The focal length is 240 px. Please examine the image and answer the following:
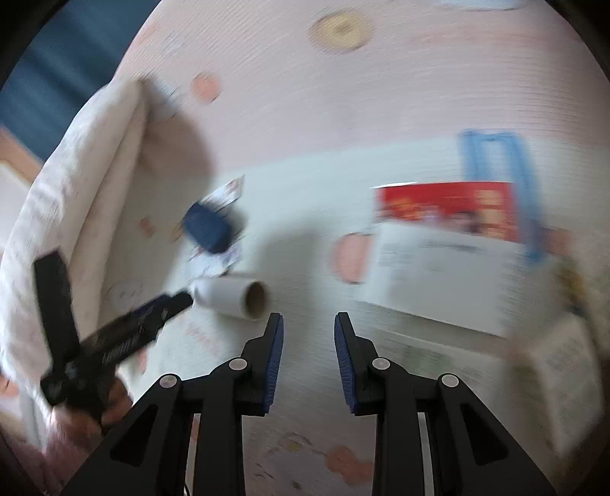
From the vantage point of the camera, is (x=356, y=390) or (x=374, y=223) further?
(x=374, y=223)

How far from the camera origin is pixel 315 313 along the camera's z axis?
0.738 ft

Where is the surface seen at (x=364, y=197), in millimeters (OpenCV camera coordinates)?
(64, -64, 243)

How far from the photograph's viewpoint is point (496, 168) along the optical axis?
16.4 centimetres

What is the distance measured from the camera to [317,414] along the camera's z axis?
177 millimetres

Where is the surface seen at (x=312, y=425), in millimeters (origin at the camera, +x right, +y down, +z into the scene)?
(7, 153, 172)

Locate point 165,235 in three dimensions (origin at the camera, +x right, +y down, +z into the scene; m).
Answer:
(-0.341, -0.052, 0.499)

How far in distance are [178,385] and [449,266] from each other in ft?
0.63

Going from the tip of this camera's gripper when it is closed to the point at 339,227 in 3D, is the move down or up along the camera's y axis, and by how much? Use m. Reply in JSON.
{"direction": "up", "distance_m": 0.067}

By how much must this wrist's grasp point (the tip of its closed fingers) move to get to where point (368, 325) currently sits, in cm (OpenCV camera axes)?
(5.3, 2.3, 6.3)

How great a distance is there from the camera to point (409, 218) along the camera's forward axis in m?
0.20

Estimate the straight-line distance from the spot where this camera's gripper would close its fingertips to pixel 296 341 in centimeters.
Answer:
10.6

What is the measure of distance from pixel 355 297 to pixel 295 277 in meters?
0.07

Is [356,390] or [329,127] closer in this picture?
[356,390]

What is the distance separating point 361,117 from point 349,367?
29.3 cm

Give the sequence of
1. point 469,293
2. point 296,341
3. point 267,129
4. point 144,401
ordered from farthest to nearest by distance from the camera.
1. point 267,129
2. point 296,341
3. point 469,293
4. point 144,401

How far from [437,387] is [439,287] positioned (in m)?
0.12

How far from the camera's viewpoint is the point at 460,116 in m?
0.18

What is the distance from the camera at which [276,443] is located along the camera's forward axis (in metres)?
0.18

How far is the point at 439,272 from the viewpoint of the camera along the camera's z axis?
0.17 metres

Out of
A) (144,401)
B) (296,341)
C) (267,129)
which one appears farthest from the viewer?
(267,129)

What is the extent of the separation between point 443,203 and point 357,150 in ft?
0.45

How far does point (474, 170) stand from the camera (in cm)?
17.8

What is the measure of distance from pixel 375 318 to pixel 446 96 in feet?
0.88

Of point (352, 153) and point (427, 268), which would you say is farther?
point (352, 153)

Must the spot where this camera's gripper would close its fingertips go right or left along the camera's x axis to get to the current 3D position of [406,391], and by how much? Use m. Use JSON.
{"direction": "right", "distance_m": 0.032}

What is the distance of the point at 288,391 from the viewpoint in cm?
20.3
